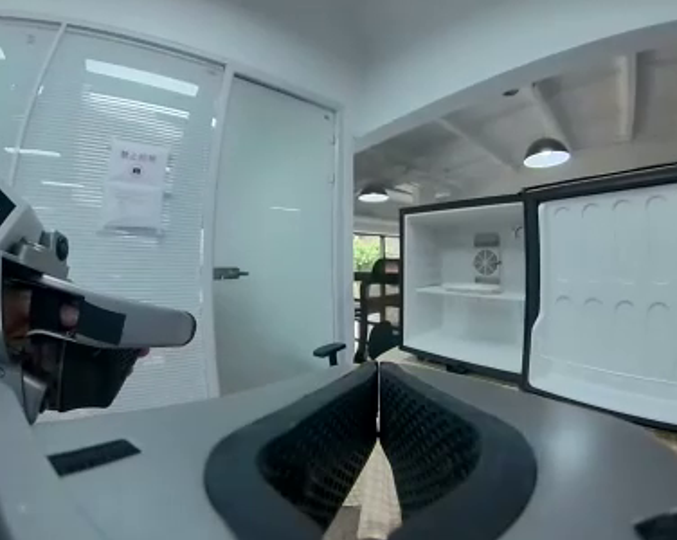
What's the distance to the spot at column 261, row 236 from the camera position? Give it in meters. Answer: 1.76 m
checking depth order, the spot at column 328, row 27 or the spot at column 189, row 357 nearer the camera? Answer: The spot at column 189, row 357
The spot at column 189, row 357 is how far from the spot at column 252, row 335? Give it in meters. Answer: 0.40 m
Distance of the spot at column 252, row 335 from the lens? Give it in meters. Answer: 1.75 m
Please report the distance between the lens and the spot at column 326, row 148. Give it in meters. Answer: 2.01 m
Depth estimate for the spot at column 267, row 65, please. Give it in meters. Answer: 1.64 m
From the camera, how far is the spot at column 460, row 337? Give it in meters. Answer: 0.84 m
